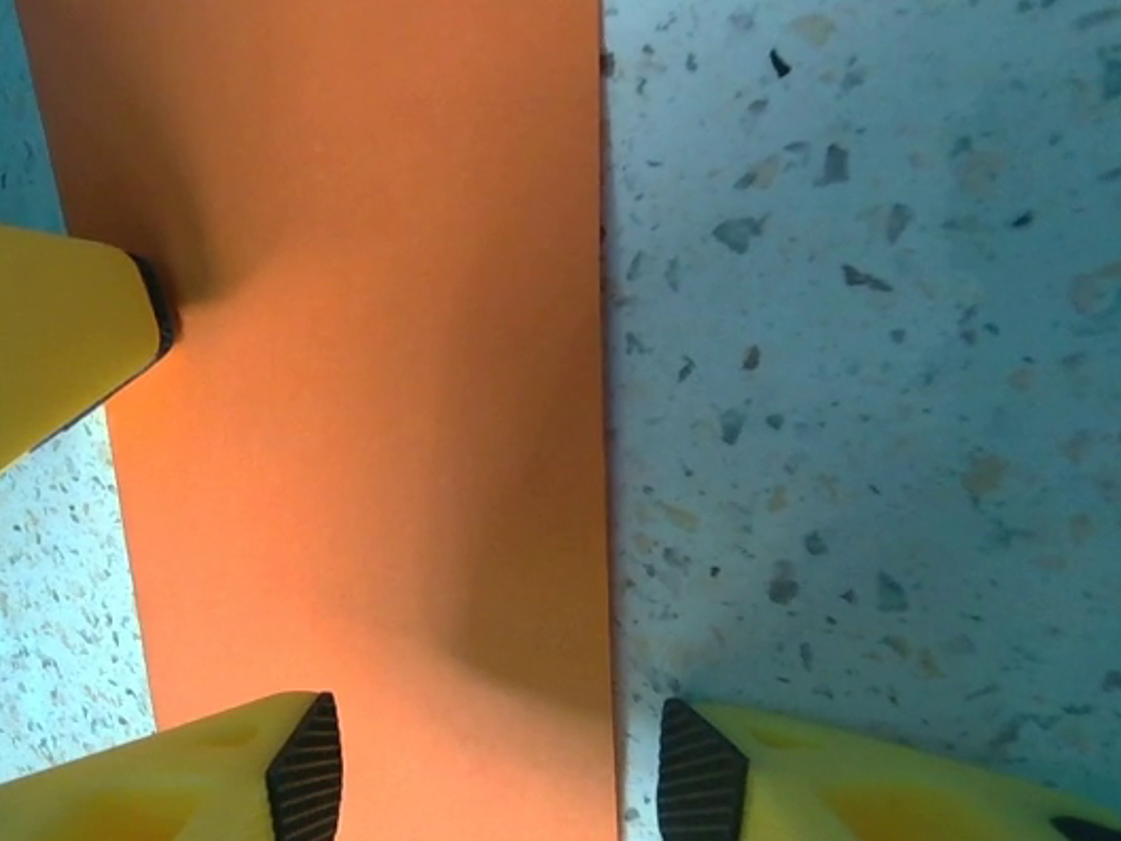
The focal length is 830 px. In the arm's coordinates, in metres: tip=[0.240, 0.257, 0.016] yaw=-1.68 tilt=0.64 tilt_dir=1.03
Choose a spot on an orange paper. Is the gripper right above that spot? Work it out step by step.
Orange paper: at (316, 109)
Going straight down, the gripper lands at: (548, 697)
Error right in the image ~ -0.032 m
Error up in the image ~ 0.070 m
Image right, in the arm's axes = (cos(yaw), sin(yaw)) = (cos(-1.68), sin(-1.68)) = (-0.109, -0.994)
Image up, in the arm's axes = (-sin(yaw), cos(yaw)) = (0.994, -0.109)
Move = error right * image right + error up * image up = -0.032 * (-0.109, -0.994) + 0.070 * (0.994, -0.109) = (0.073, 0.024) m
Target = tip + move = (0.240, 0.257) + (0.073, 0.024) = (0.313, 0.281) m
Distance to move = sqrt(0.073**2 + 0.024**2) = 0.077 m
Lined up (within 0.02 m)? 0.077 >= 0.02, so no
